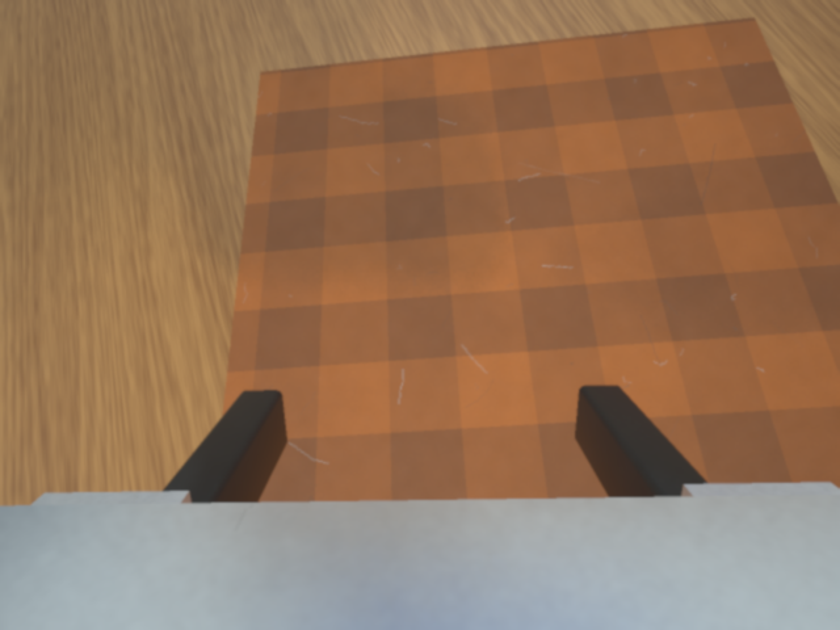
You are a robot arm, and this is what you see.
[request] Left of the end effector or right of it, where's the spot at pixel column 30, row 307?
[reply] left
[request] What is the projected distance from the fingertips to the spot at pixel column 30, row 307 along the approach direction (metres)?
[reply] 0.122 m
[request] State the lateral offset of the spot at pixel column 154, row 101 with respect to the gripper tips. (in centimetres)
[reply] 15.2 cm left
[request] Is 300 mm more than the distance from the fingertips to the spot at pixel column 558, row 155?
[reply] yes
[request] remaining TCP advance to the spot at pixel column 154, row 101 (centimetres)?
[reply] 19.8 cm
